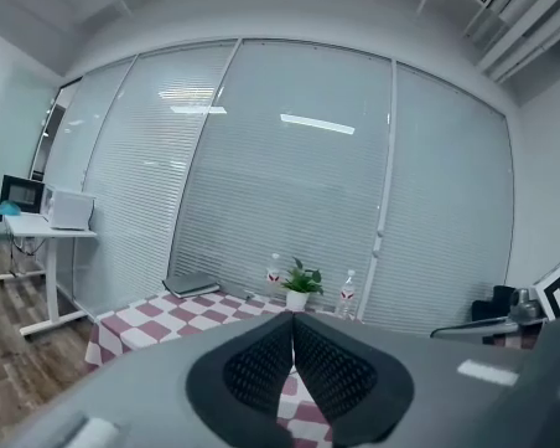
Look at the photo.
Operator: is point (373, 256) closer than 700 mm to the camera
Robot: no
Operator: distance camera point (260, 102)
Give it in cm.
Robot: I'd say 101.1 cm.
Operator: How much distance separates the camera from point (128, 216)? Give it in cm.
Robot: It's 107.5 cm away.
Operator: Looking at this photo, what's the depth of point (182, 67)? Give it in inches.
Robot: Roughly 43.8 in from the viewpoint.
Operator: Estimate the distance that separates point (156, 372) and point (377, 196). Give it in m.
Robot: Estimated: 1.043 m.
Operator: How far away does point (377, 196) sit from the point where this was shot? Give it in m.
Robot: About 0.908 m from the camera.
